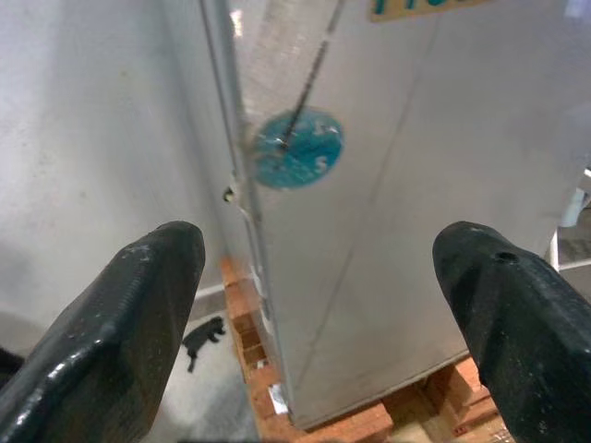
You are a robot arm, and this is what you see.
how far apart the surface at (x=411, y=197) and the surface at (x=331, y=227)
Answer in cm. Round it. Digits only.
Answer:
9
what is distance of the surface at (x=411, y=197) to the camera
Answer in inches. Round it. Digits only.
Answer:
15
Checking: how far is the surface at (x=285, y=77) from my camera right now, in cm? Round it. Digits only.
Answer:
26
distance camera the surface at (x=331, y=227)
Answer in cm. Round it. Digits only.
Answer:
36
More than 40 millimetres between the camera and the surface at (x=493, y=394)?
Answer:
yes
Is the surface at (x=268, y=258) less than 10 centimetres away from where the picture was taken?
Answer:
no
